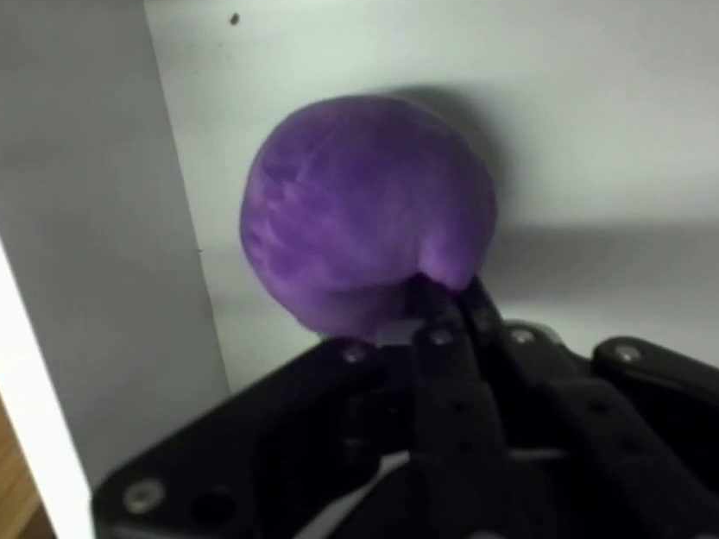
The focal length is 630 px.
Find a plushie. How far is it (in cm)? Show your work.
Pixel: (364, 194)
Opposite edges: (256, 275), (468, 145)
Size in the image = √((468 - 256)² + (275 - 145)²) = 249 px
Physical size ≈ 6.2 cm
Depth = focal length × physical size / size in the image = 630 × 6.2 / 249 = 15.7 cm
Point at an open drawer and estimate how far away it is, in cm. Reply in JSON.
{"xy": [675, 81], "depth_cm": 18.2}
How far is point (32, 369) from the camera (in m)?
0.138
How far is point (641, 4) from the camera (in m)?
0.175
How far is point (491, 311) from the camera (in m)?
0.141
